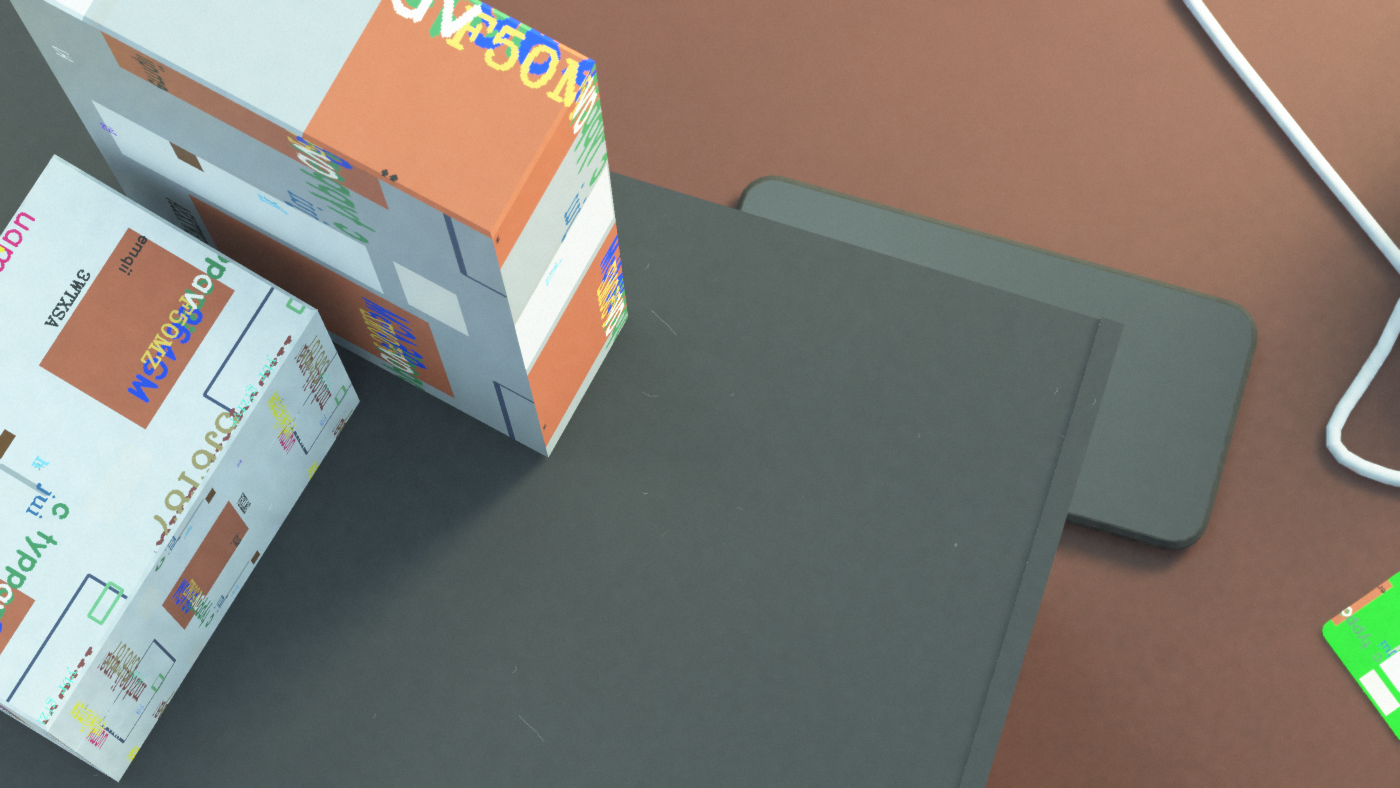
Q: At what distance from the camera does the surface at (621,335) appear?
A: Roughly 843 mm from the viewpoint.
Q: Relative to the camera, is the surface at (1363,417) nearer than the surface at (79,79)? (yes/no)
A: No
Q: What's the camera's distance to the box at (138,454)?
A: 750 mm from the camera.
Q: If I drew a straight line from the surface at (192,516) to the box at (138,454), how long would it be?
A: About 16 mm.
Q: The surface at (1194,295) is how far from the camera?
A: 1164 mm.
